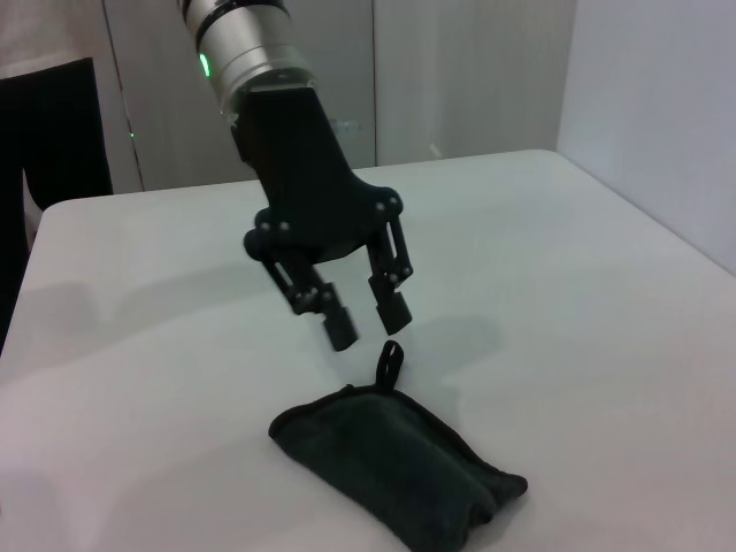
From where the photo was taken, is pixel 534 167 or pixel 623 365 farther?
pixel 534 167

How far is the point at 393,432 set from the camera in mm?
435

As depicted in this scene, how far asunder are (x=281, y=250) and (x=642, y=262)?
387 mm

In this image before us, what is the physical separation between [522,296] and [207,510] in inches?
12.12

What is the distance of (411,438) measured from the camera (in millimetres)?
429

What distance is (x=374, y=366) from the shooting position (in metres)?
0.500

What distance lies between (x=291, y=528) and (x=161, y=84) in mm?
1538

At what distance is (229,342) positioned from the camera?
20.59 inches

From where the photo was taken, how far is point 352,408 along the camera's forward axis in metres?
0.454

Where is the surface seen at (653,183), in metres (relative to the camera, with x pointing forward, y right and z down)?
(0.685, 0.271, -0.092)

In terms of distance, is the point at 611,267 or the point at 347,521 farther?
the point at 611,267

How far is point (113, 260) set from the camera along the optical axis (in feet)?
2.053

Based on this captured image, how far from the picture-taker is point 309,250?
36.4cm

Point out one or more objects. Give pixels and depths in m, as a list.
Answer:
- rag [396, 459]: 0.417 m

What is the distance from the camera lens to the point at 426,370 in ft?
1.622

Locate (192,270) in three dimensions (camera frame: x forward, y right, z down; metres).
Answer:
(0.611, -0.161, -0.006)

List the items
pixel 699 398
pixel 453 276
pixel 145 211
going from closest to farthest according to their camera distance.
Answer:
pixel 699 398, pixel 453 276, pixel 145 211

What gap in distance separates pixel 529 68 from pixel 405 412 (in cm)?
69.2
